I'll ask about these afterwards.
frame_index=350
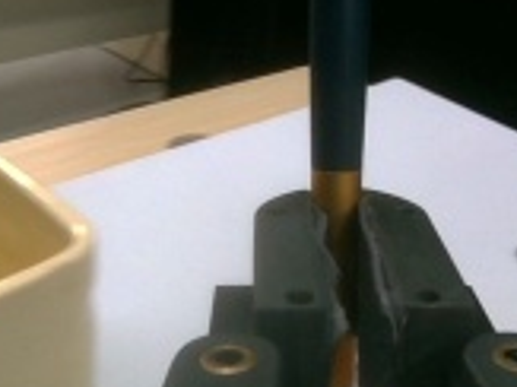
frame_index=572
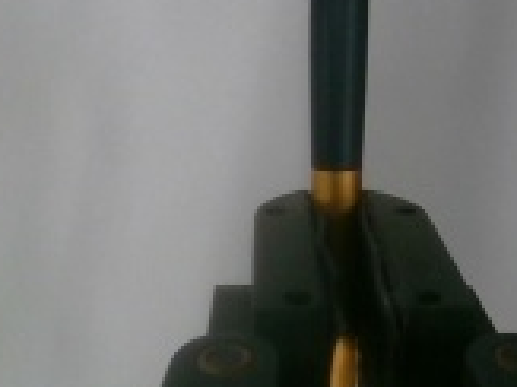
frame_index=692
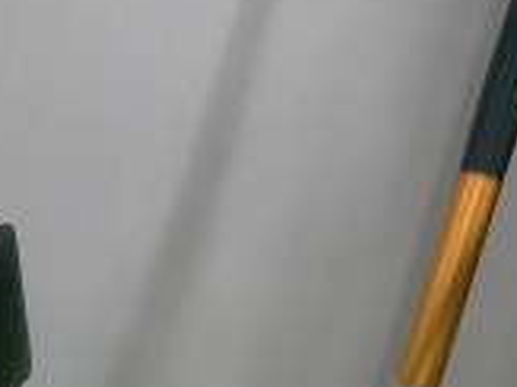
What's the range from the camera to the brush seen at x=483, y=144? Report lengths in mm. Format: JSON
{"estimate_mm": 114}
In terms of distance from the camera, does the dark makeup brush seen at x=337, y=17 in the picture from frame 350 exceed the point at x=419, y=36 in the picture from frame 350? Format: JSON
{"estimate": false}
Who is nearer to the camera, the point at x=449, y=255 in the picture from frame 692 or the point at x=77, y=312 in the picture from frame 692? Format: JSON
{"estimate": "point at x=449, y=255 in the picture from frame 692"}
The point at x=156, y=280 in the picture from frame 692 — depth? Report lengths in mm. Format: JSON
{"estimate_mm": 168}
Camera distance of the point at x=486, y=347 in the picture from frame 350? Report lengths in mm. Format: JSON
{"estimate_mm": 71}
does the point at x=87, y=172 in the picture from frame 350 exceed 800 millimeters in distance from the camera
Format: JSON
{"estimate": false}
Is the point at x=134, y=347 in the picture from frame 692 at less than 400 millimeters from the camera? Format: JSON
{"estimate": true}
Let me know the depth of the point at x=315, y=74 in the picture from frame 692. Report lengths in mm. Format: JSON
{"estimate_mm": 184}
